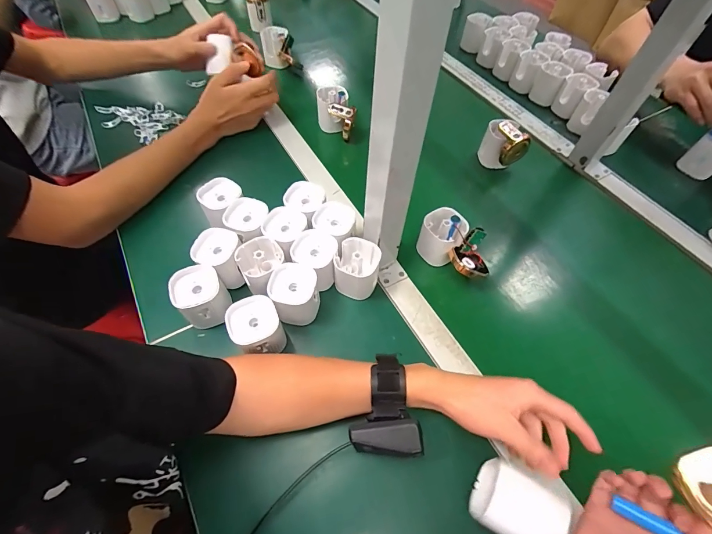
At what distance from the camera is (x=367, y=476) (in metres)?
0.367

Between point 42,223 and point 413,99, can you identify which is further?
point 42,223

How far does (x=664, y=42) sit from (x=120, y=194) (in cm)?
77.9

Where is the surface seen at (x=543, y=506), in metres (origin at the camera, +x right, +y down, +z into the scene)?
(0.163, 0.207, 0.298)

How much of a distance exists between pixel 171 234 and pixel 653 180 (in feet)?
2.829

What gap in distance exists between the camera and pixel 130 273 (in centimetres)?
52.6

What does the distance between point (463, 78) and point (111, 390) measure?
861 mm

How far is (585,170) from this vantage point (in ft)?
2.049

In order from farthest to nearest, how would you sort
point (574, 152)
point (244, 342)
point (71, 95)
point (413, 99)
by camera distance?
point (71, 95) → point (574, 152) → point (244, 342) → point (413, 99)

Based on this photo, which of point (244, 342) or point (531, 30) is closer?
point (244, 342)

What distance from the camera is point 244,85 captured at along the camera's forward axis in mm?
597

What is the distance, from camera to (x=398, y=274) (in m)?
0.490

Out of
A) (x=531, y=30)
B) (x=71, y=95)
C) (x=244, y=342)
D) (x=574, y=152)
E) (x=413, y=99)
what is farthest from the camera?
(x=71, y=95)

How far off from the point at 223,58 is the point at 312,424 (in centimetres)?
61.8

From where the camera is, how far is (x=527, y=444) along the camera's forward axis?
1.001 ft

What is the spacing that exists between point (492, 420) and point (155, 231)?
0.537m

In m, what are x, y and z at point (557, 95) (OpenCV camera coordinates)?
(0.413, -0.351, 0.705)

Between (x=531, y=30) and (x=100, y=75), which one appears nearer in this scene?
(x=100, y=75)

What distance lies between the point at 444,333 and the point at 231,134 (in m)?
0.524

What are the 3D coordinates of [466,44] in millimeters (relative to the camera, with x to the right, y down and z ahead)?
(281, -565, 874)

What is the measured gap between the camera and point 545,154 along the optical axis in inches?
25.36

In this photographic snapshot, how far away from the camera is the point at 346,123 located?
624 millimetres

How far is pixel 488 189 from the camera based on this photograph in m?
0.641
